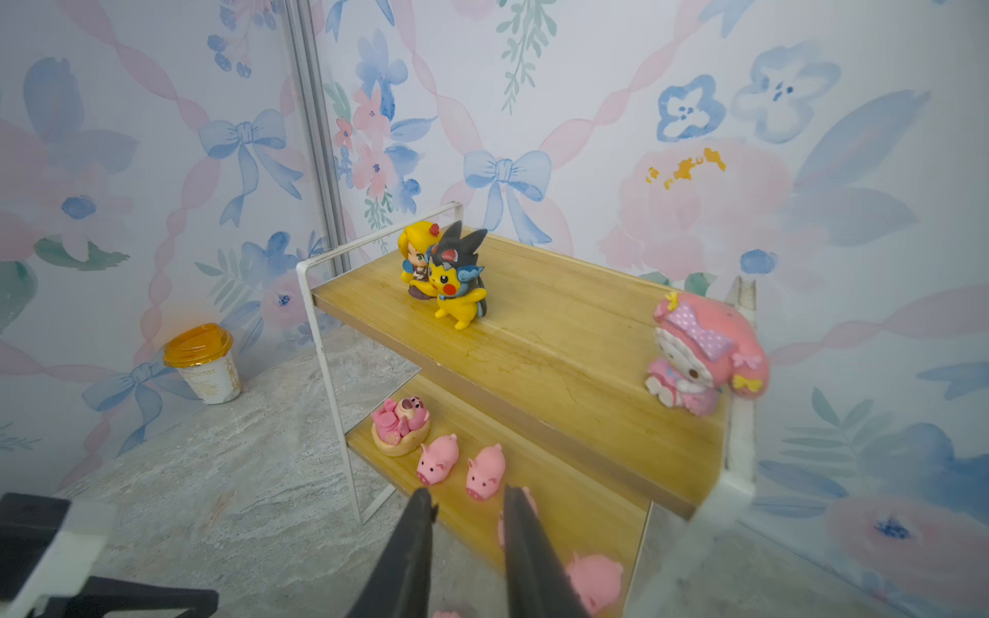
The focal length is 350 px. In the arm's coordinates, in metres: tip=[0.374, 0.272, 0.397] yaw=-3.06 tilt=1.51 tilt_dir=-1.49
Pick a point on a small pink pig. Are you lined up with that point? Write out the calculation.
Small pink pig: at (441, 453)
Where the gripper would land, going straight down: (468, 602)
Offset right in the image ≈ -0.026 m
Offset up in the image ≈ 0.167 m
Image right, in the arm's axes = (cos(yaw), sin(yaw)) = (cos(-3.06), sin(-3.06)) = (-0.997, -0.082)
Image up, in the arm's axes = (-sin(yaw), cos(yaw)) = (0.082, -0.997)
Move = offset right × image right + offset up × image up = -0.026 × (-0.997, -0.082) + 0.167 × (0.082, -0.997) = (0.040, -0.164) m
New position = tip + move = (0.374, 0.272) + (0.040, -0.164) = (0.414, 0.108) m
Length of the move = √(0.040² + (-0.164)²) = 0.169 m
Lined up (within 0.02 m)? 0.169 ≥ 0.02, so no
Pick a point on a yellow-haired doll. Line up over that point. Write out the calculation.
Yellow-haired doll: at (420, 235)
Where the gripper would land, going straight down: (468, 602)
Offset right in the image ≈ -0.040 m
Offset up in the image ≈ 0.183 m
Image right, in the arm's axes = (cos(yaw), sin(yaw)) = (cos(-3.06), sin(-3.06)) = (-0.997, -0.082)
Image up, in the arm's axes = (-sin(yaw), cos(yaw)) = (0.082, -0.997)
Move = offset right × image right + offset up × image up = -0.040 × (-0.997, -0.082) + 0.183 × (0.082, -0.997) = (0.055, -0.179) m
New position = tip + move = (0.374, 0.272) + (0.055, -0.179) = (0.429, 0.093) m
Length of the move = √(0.055² + (-0.179)²) = 0.187 m
Already lined up (within 0.02 m)? 0.187 ≥ 0.02, so no
